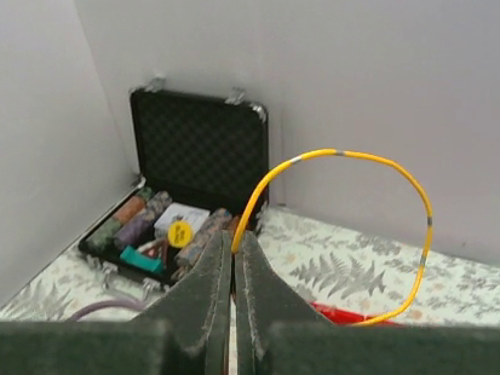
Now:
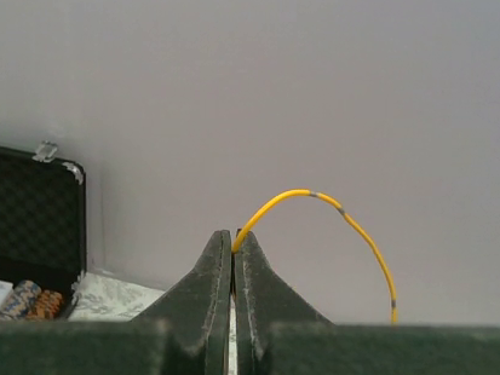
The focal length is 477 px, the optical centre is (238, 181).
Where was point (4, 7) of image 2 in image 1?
out of view
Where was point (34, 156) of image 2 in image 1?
[226, 100]
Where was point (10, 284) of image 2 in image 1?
[207, 212]
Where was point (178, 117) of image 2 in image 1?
[349, 54]
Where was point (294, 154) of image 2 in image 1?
[464, 79]
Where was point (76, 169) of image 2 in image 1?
[260, 109]
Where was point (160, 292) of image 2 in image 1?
[334, 226]
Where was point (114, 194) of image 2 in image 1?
[292, 133]
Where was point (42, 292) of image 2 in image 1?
[233, 217]
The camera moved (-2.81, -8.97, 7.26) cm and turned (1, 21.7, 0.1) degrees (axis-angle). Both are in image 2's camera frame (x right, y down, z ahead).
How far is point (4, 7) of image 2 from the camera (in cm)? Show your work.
In image 1: out of view, so can't triangulate
Depth ≈ 60.9 cm
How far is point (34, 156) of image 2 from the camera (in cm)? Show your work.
In image 1: (226, 100)
Lens distortion: small
With the camera's turn undone = (226, 100) rotated by (-1, -21.7, -0.1) degrees = (34, 102)
Shift in y = 102 - 156 = -54 px
Pixels from centre = 102 - 181 = -79 px
Depth = (focal length * move down - pixels from centre * move ahead) / shift = (477 * (-8.97) - (-79) * 7.26) / (-54) = (-4278.69 - (-573.54)) / (-54) = -3705.15 / (-54) = 68.6 cm
